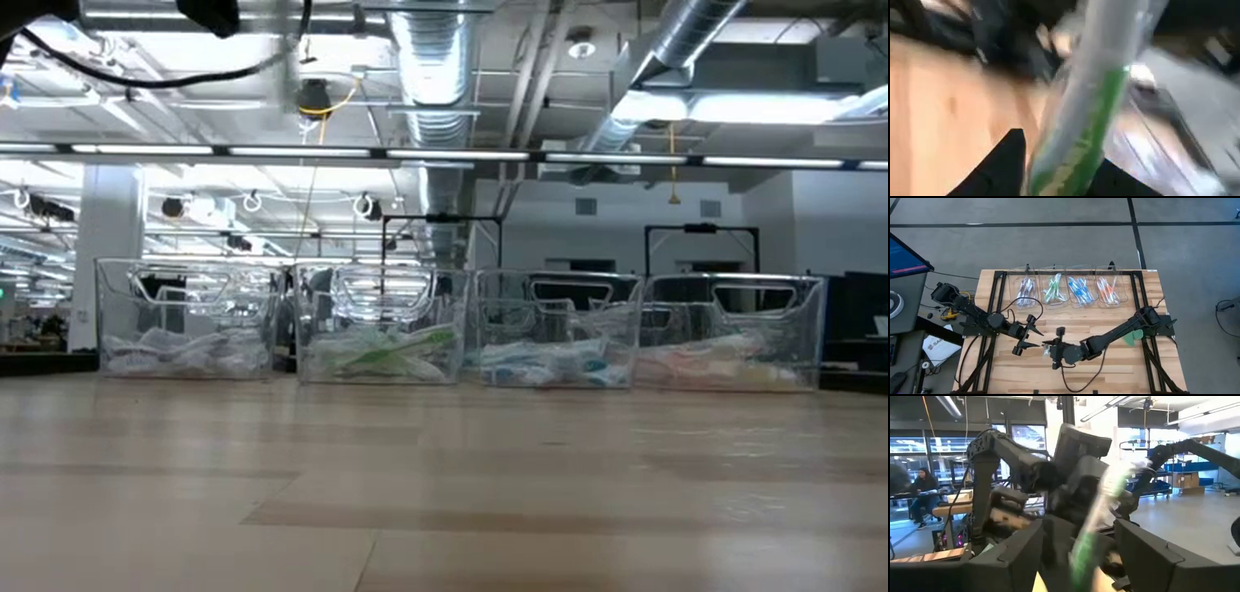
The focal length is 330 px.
### Would the spot at [1036, 63] be more than 900 mm from the camera in this shot?
No

### I'd like the distance from the camera to the spot at [894, 83]. (in millimeters)
347

### how far away is the spot at [995, 27] from the camera in this shot
(in millimeters)
478

### Need depth of the spot at [938, 23] from the camera. (in millimeters)
431

### From the spot at [894, 83], how far is the spot at [995, 27], in millimeters?
181

### Tell me the distance from the viewpoint to the spot at [1142, 86]. (in millimeters)
697

